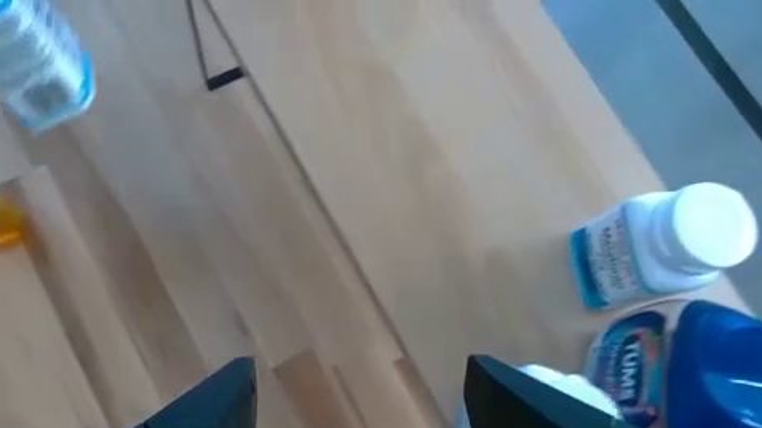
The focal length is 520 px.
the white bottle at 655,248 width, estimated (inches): 2
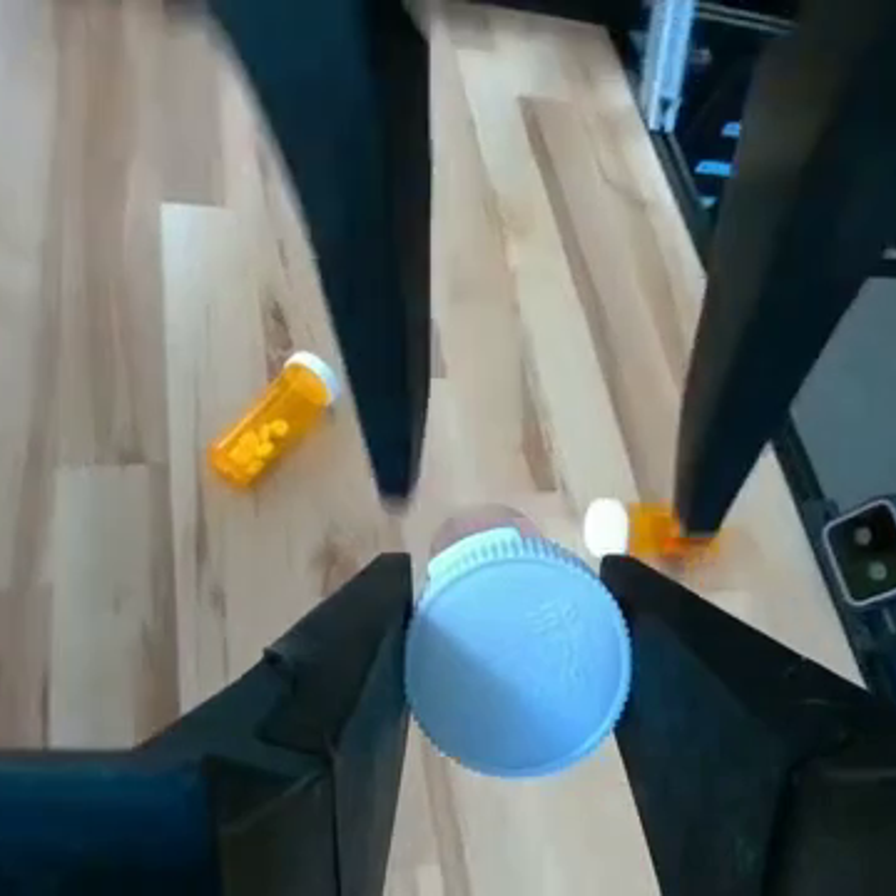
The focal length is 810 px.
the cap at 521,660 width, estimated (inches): 1
